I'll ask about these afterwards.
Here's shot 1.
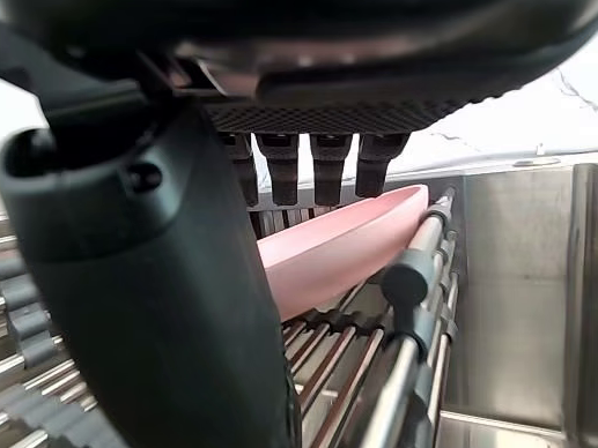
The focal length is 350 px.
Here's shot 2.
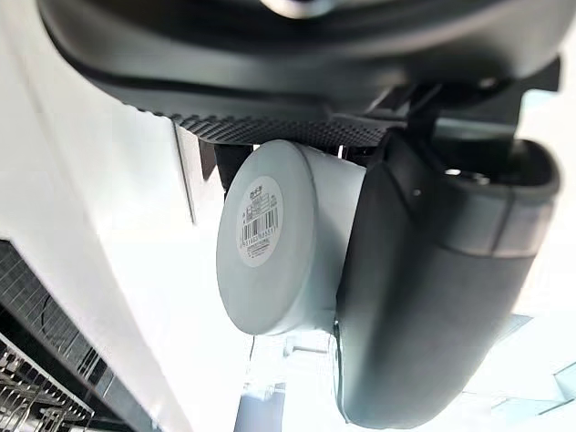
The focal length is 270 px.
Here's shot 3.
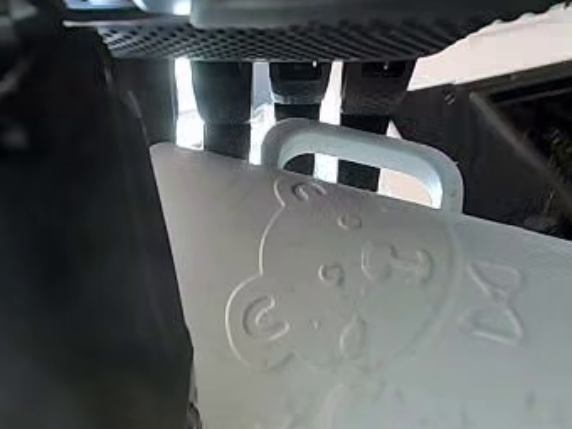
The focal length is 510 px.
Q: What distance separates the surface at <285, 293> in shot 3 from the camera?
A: ~9 cm
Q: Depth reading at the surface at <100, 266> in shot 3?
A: ~5 cm
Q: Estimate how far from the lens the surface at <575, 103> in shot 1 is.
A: ~30 cm
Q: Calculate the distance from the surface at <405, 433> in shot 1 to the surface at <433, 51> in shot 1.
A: ~7 cm
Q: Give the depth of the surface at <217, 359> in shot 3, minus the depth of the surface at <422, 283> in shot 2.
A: 4 cm
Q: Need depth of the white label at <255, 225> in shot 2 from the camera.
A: ~9 cm
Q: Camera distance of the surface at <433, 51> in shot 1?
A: ~5 cm
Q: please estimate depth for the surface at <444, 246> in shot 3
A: ~9 cm
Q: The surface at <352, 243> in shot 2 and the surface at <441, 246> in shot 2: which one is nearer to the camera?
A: the surface at <441, 246> in shot 2
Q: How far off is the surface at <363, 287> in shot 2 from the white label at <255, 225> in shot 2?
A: ~5 cm
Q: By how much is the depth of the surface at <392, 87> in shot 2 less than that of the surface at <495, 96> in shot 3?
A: 48 cm
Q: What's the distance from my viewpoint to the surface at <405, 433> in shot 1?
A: ~7 cm
